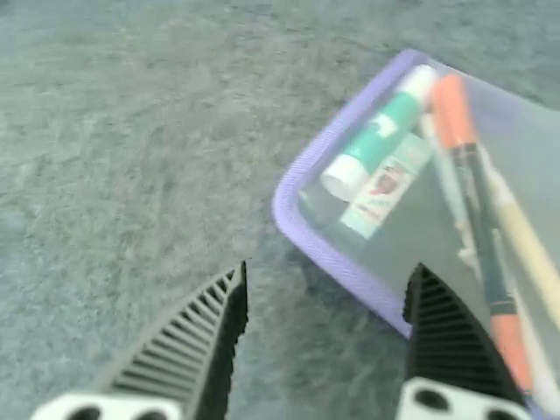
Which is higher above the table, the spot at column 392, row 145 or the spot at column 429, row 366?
the spot at column 429, row 366

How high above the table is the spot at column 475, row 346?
8.3 cm

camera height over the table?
18.0 cm

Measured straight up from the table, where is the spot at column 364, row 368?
0.0 cm

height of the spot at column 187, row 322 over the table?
8.0 cm

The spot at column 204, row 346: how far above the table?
8.6 cm

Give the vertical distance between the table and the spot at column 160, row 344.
8.5 cm

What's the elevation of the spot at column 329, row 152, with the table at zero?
1.6 cm

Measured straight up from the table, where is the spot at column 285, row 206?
1.6 cm

